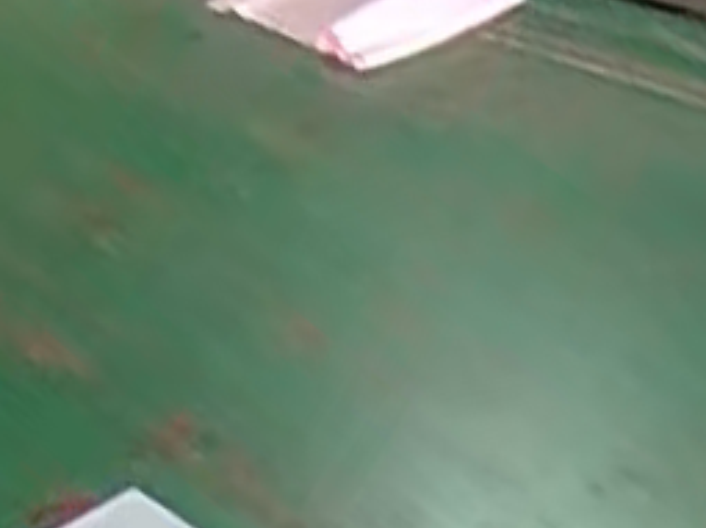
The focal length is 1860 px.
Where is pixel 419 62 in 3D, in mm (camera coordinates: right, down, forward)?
(51, -156, 1431)

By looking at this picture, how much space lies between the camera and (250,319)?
101.0 centimetres

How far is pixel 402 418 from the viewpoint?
3.083ft

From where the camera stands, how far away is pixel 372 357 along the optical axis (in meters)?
0.97

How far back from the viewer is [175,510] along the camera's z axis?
3.080 feet

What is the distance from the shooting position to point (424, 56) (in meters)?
1.43

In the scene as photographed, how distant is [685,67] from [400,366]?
45.9 cm

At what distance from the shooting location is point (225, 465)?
3.102 feet

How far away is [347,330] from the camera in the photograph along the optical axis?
1.00 meters

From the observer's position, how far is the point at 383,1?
1.53 m

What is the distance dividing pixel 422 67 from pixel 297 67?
0.10m

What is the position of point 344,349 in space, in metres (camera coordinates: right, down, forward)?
(-0.004, 0.045, 0.984)

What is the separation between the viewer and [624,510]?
35.13 inches

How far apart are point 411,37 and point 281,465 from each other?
60.3 cm

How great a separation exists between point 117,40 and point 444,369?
613mm

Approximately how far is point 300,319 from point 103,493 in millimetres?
142

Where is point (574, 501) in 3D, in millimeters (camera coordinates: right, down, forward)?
(108, 116, 898)

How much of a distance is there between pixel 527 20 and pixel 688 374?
0.58 m
